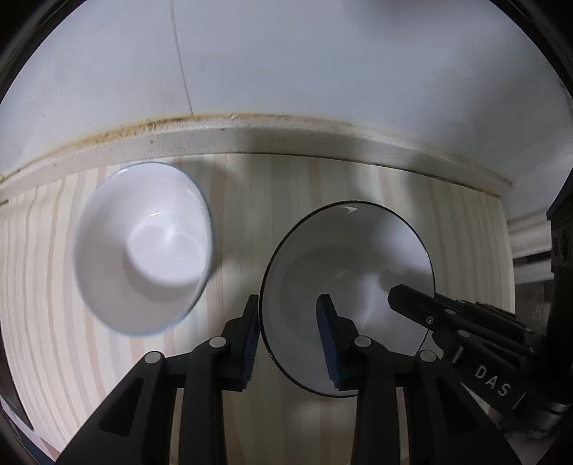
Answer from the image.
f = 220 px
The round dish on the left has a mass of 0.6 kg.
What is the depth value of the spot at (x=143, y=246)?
It's about 18.1 centimeters away.
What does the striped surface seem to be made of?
Wood, or something wood-like
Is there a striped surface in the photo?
Yes, there is.
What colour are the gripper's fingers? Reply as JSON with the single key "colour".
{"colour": "black"}
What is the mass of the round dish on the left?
The round dish on the left has a mass of 0.6 kg.
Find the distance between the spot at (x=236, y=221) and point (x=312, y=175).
Straight line: 9.4 centimeters.
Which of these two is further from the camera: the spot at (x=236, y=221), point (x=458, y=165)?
Point (x=458, y=165) sits farther back.
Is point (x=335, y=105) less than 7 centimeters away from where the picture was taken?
no
